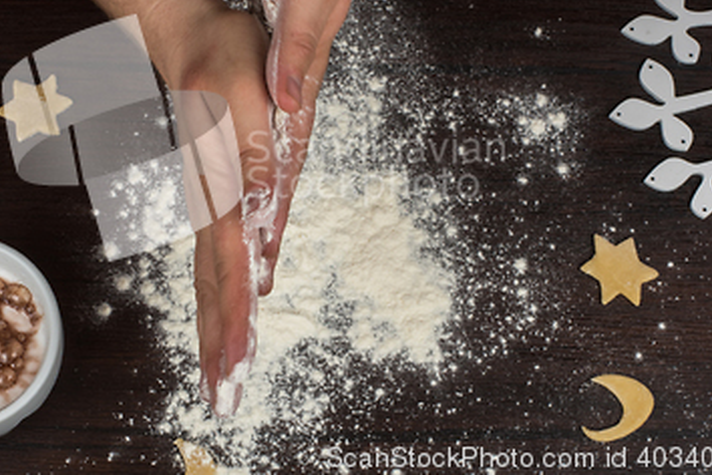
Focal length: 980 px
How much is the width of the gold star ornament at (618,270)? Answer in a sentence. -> It measures about 41 mm.
